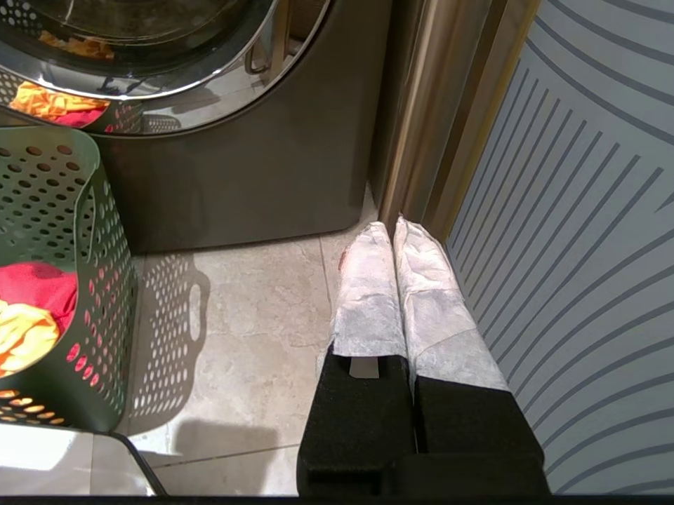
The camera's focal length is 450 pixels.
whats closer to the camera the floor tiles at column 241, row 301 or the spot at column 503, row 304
The spot at column 503, row 304

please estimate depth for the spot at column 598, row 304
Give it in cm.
20.0 centimeters

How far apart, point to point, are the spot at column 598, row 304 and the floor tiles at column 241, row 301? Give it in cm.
70.9 centimeters

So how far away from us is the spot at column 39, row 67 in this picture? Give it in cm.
56.3 centimeters

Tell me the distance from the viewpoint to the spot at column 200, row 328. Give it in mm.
805 millimeters

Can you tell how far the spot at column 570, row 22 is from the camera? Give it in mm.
205 millimeters

